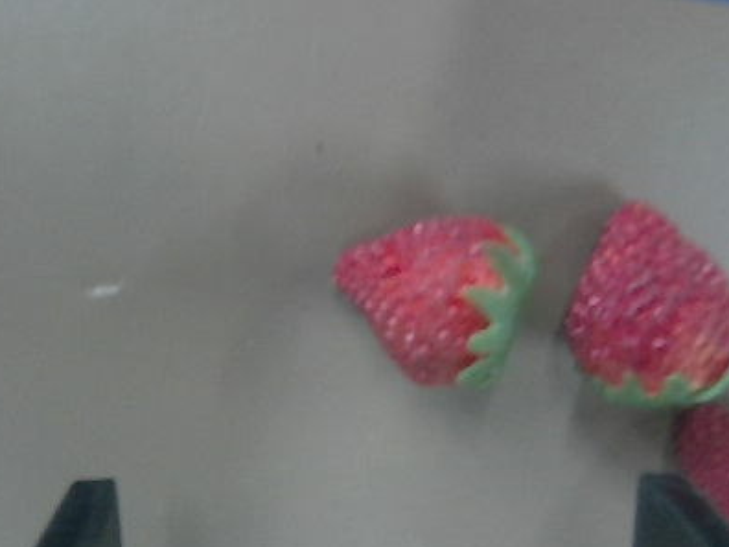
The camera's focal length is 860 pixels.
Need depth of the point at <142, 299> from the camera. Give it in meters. 0.169 m.
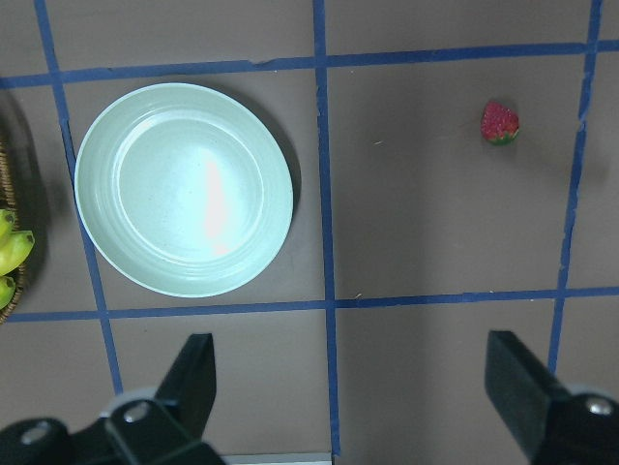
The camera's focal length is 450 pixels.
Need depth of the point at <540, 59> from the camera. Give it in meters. 0.399 m.
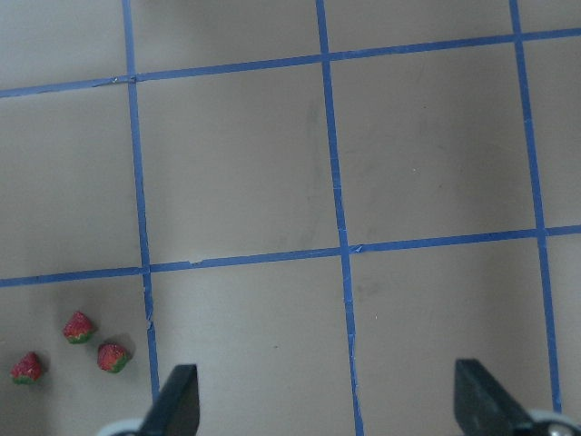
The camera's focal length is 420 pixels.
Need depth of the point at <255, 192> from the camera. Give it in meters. 0.513 m.
